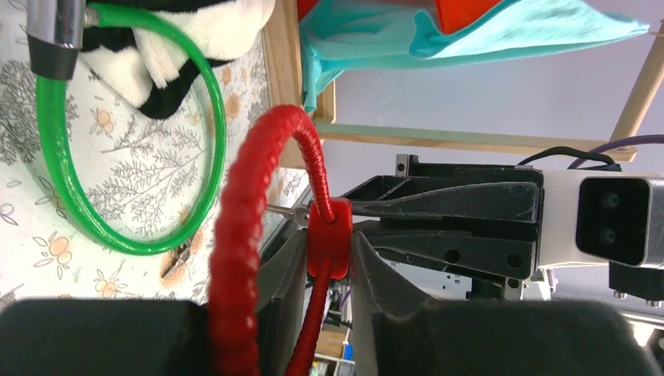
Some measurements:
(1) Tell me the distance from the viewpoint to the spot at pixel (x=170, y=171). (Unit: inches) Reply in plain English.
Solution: The distance from the camera to the spot at pixel (x=170, y=171) is 12.7in.
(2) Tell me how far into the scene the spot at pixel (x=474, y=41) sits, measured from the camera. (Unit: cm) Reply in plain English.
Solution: The spot at pixel (x=474, y=41) appears at a camera distance of 30.1cm.
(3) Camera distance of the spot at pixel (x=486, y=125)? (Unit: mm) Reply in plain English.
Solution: The spot at pixel (x=486, y=125) lies at roughly 759mm from the camera.
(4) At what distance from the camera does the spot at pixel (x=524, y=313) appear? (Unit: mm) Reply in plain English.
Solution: Looking through the camera, the spot at pixel (x=524, y=313) is about 33mm away.
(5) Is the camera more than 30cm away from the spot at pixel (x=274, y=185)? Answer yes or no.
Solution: Yes
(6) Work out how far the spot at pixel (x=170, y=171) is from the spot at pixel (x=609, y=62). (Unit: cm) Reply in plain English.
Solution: From the spot at pixel (x=170, y=171) to the spot at pixel (x=609, y=62) it is 81.3cm.
